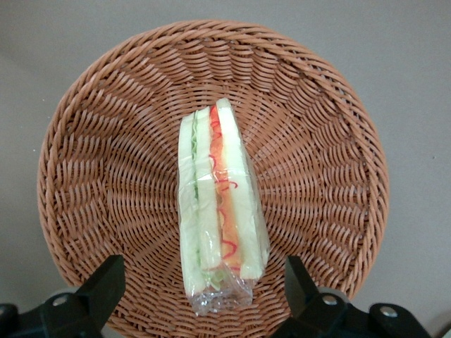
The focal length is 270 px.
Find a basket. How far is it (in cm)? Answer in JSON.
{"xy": [107, 176], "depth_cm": 27.0}
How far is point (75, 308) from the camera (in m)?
0.10
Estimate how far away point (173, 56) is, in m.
0.22
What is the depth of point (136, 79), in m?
0.23
